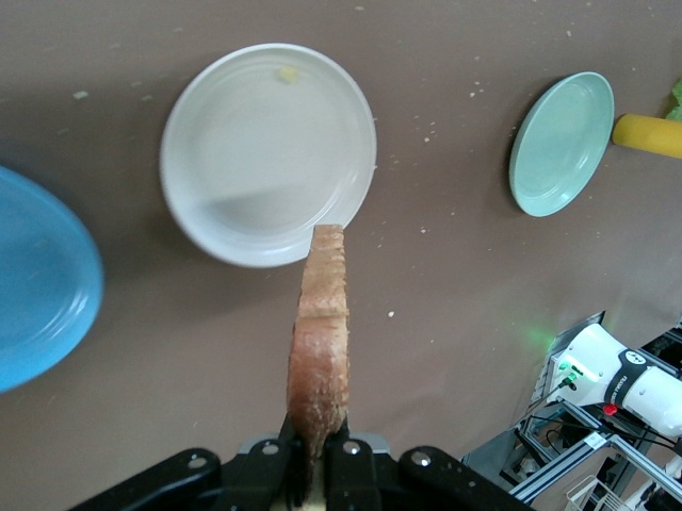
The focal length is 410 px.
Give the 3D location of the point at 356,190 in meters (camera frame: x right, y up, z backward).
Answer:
(0.012, 0.073, -0.432)

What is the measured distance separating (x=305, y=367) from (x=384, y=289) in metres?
0.42

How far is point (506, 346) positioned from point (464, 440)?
9.77 inches

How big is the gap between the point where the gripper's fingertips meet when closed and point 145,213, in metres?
0.26

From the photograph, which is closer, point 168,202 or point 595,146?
point 168,202

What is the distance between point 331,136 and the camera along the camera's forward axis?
398 mm

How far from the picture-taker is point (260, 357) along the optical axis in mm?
485

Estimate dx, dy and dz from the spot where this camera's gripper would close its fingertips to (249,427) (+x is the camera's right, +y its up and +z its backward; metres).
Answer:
(-0.111, -0.153, -0.365)

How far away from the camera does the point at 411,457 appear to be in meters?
0.11

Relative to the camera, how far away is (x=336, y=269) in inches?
6.79

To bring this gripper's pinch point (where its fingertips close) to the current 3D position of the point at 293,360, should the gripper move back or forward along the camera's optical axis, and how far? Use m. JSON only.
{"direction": "back", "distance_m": 0.035}

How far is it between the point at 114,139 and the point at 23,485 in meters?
0.36

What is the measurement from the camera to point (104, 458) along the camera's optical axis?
0.44 meters

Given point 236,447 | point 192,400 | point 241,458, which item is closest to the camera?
point 241,458

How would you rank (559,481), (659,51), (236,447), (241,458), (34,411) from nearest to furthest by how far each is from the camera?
(241,458), (34,411), (236,447), (659,51), (559,481)

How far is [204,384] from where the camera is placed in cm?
46.1

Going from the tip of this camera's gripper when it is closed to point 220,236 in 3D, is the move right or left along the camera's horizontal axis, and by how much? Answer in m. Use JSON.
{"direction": "left", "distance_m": 0.104}

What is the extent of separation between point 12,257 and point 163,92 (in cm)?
16.9

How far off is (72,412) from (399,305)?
38.9 centimetres

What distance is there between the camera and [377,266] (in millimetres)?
516

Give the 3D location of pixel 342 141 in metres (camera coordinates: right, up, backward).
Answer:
(-0.002, 0.117, -0.404)

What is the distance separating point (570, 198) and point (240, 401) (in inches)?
21.71

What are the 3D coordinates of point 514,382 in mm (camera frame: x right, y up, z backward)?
(364, -263, -881)

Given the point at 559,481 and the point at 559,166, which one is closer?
the point at 559,166

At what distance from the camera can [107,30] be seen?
28.3cm

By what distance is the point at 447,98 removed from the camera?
454mm

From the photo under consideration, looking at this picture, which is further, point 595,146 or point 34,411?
point 595,146
